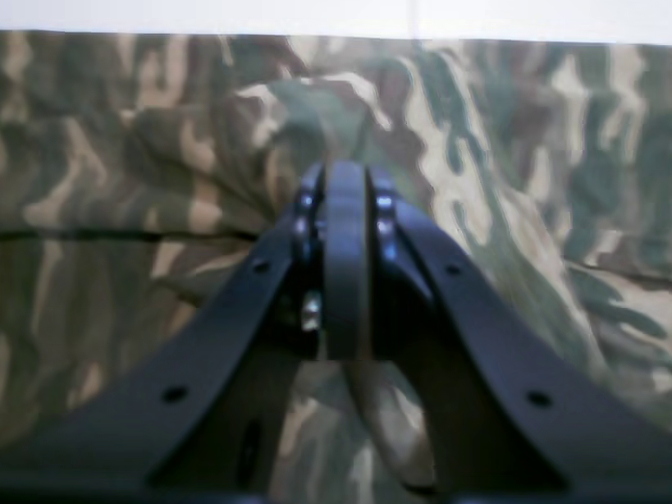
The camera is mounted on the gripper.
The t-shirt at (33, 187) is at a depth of 22.9 cm.
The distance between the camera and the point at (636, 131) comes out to 19.2 cm.
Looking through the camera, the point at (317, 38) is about 21.5 cm away.
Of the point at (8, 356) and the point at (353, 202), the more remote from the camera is the point at (8, 356).
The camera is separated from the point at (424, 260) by 8.4 cm.
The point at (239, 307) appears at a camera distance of 7.5 cm.
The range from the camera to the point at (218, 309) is 7.5 cm.
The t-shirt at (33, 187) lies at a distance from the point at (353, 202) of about 20.4 cm.
